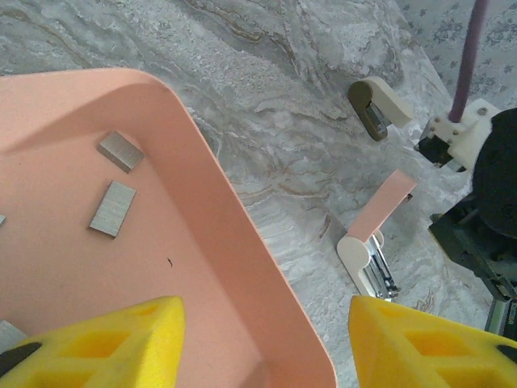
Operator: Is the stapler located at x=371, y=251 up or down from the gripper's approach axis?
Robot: down
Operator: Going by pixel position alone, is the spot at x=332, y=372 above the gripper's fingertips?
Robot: no
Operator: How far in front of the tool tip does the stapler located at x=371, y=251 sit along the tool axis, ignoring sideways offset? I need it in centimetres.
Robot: 12.2 centimetres
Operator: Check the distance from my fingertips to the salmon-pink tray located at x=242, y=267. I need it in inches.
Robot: 2.7 inches
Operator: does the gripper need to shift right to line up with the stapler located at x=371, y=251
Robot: yes
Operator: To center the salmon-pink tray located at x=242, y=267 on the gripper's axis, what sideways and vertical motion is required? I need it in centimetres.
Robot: 1.2 centimetres left; 3.0 centimetres down
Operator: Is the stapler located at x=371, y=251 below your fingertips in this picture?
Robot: no
